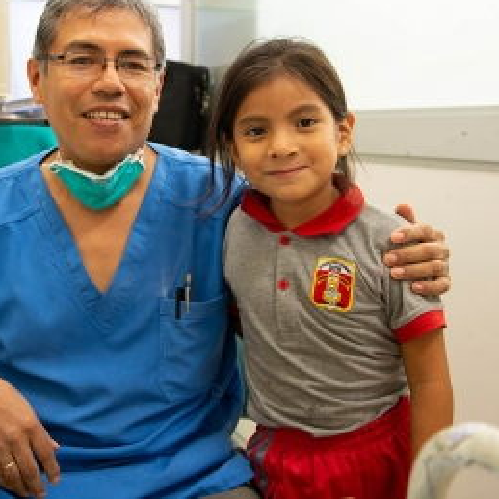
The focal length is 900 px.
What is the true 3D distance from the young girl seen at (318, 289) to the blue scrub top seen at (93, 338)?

I get 27.5 cm.

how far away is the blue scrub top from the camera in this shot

106.7 cm or so.

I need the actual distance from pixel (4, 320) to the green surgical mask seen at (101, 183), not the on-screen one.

Somewhere around 20.0 cm.

